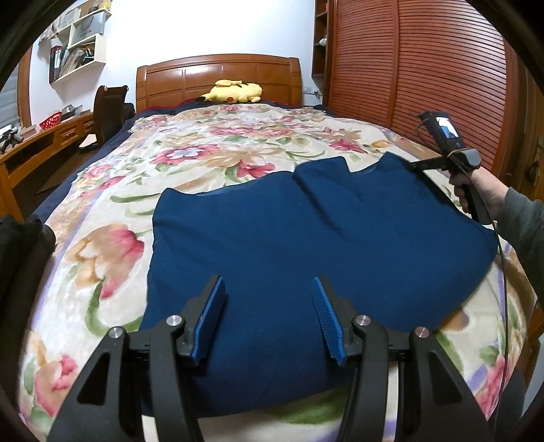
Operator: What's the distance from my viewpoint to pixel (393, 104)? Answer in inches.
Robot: 34.3
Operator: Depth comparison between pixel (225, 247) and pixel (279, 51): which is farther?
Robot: pixel (279, 51)
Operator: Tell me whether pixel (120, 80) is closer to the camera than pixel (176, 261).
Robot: no
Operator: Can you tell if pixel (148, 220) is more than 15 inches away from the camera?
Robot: no
